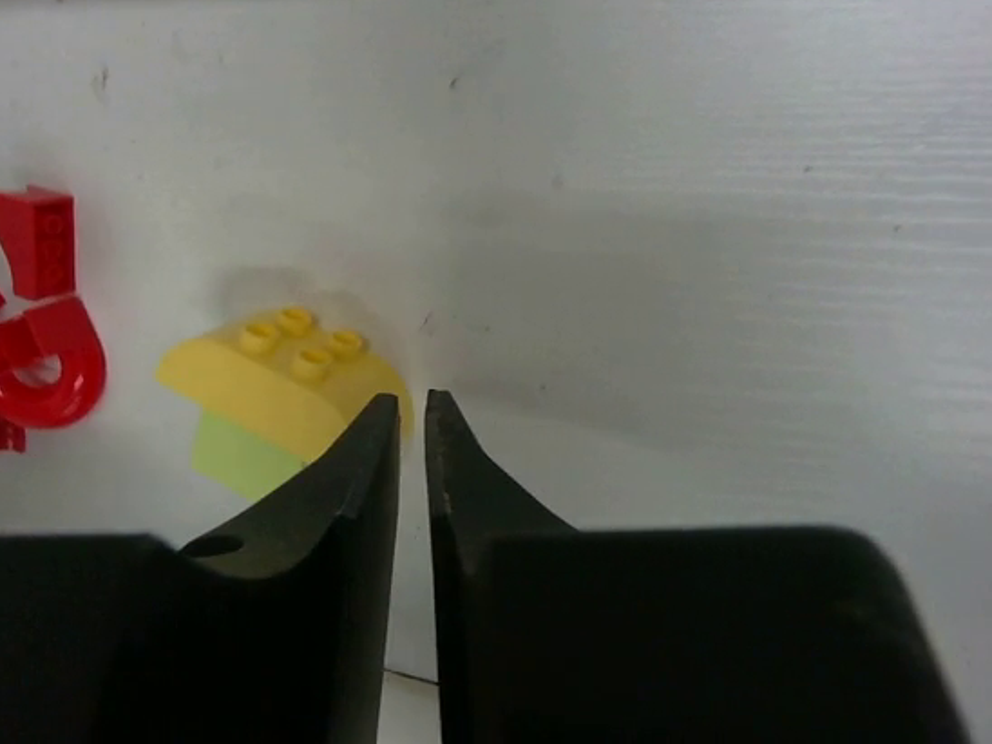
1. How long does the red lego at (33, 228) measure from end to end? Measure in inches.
1.4 in.
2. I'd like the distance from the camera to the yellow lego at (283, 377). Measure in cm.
17.2 cm.
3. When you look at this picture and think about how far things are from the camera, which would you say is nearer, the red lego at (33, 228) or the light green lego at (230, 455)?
The light green lego.
